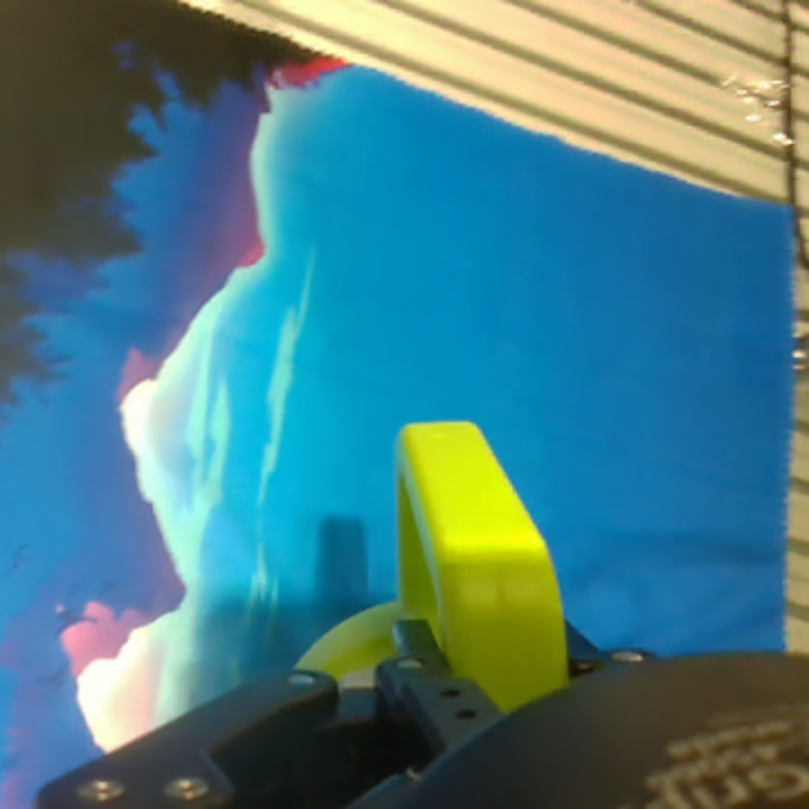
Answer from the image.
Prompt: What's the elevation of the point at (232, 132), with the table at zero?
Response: ~0.0 centimeters

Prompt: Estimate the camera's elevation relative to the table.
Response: ~55.0 centimeters

